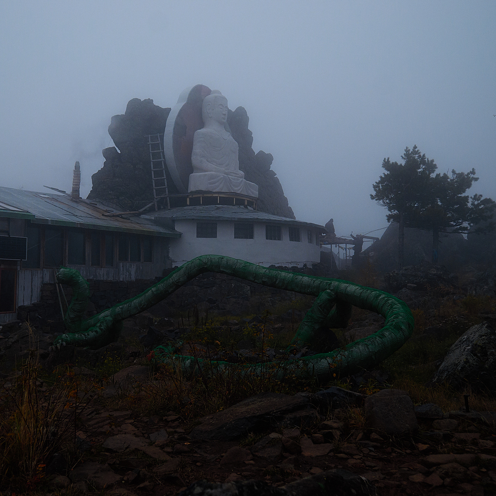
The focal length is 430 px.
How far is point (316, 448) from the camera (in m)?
3.875
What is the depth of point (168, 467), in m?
3.721
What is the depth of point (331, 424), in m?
4.309
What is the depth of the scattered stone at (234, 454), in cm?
382.8
